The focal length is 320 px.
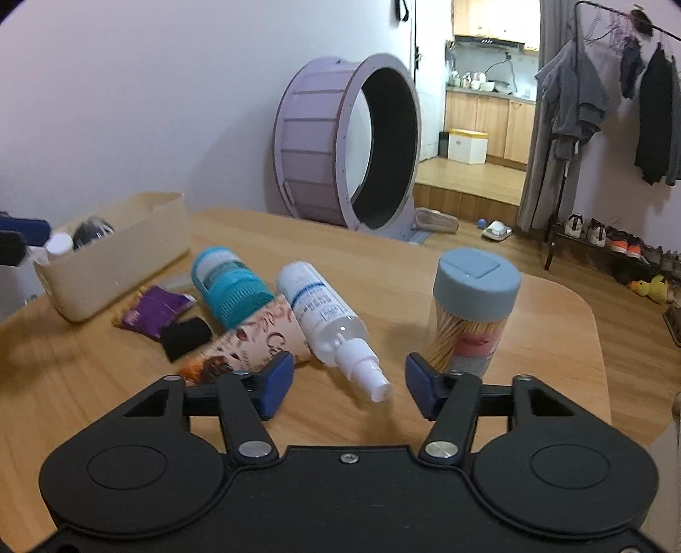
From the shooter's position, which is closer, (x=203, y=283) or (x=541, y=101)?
(x=203, y=283)

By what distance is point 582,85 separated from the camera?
950 millimetres

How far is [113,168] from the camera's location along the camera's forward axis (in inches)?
26.80

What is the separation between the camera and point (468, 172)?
2.391m

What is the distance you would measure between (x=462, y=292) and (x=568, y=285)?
4.897 feet

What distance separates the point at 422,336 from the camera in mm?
237

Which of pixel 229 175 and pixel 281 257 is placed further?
pixel 229 175

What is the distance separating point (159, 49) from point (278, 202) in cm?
84.4

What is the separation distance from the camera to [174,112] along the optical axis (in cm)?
78.0

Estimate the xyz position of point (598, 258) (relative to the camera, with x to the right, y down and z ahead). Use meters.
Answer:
(1.497, -0.145, 1.466)

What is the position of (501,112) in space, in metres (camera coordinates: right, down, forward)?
(1.563, -1.746, 2.637)

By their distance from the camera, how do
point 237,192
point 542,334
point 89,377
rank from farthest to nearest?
point 237,192 > point 542,334 > point 89,377

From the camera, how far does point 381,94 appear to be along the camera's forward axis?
4.497 ft

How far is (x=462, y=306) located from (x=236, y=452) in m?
0.135

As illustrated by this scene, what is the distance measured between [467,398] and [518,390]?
0.016 m

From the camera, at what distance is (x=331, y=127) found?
94.2 cm

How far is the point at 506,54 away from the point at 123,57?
373.6cm

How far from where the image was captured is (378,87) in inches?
51.99

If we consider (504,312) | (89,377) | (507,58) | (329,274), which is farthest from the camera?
(507,58)

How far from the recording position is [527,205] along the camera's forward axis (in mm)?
1578

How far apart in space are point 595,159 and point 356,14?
5.077 feet

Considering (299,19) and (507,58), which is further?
(507,58)

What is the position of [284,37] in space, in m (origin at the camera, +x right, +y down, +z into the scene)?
(-0.264, -1.009, 0.998)
